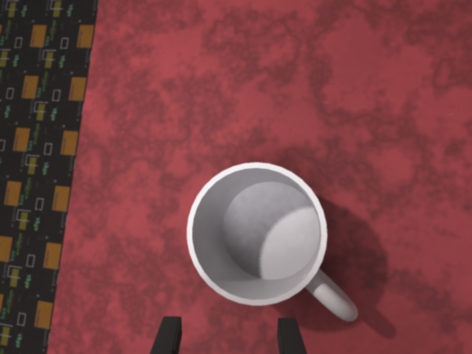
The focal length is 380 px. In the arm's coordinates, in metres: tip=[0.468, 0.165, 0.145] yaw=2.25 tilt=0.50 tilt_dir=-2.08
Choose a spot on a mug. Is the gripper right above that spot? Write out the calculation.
Mug: pixel (262, 238)
Going straight down, the gripper lands at: (249, 301)
Gap right in the image ≈ -0.003 m
Gap up in the image ≈ 0.031 m
Image right, in the arm's axes = (cos(yaw), sin(yaw)) = (cos(2.25), sin(2.25)) = (-0.628, 0.778)
Image up, in the arm's axes = (-sin(yaw), cos(yaw)) = (-0.778, -0.628)
Move = gap right · image right + gap up · image up = -0.003 · (-0.628, 0.778) + 0.031 · (-0.778, -0.628) = (-0.022, -0.022) m
New position = tip + move = (0.468, 0.165) + (-0.022, -0.022) = (0.446, 0.143) m
Distance to move = √((-0.022)² + (-0.022)²) = 0.031 m
Lined up (within 0.02 m)? 0.031 ≥ 0.02, so no
